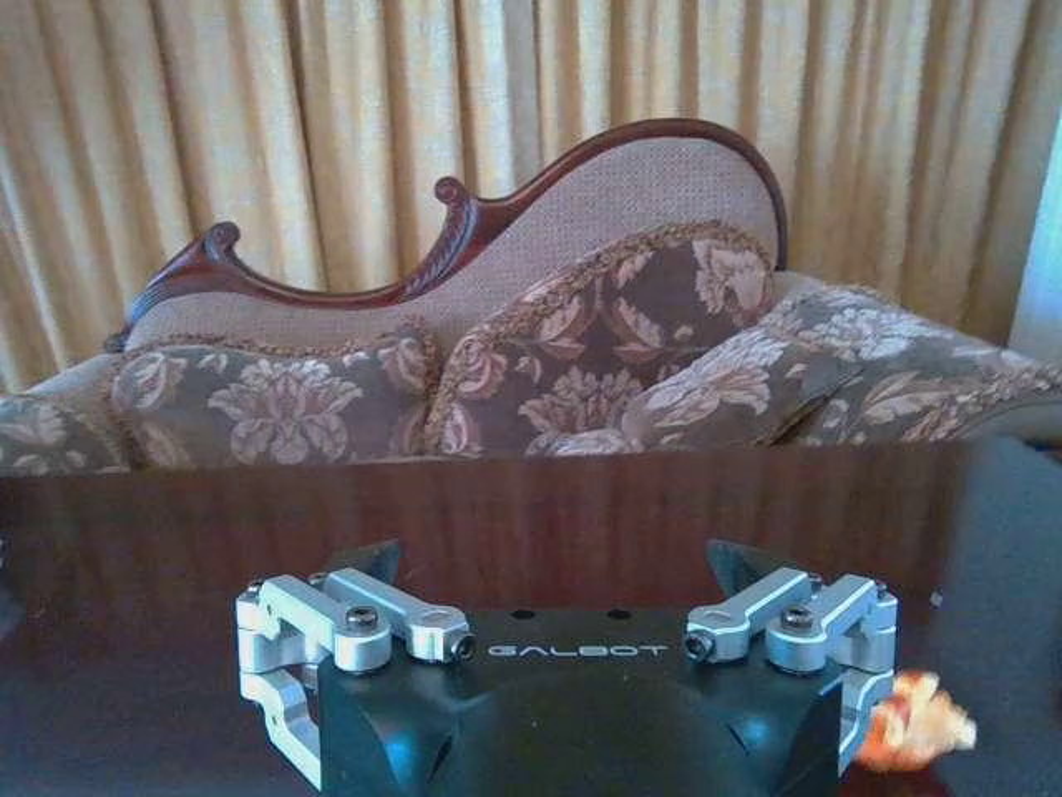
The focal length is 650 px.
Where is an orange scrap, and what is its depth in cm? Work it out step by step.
Position in the image: (911, 724)
Opposite edges: (865, 768), (951, 697)
Size in the image = √((951 − 865)² + (768 − 697)²) = 112 px
Actual size ≈ 4.1 cm
Depth = focal length × actual size / size in the image = 650 × 4.1 / 112 = 23.8 cm
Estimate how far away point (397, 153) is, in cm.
201.6
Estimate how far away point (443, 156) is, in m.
1.996
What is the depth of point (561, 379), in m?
1.356
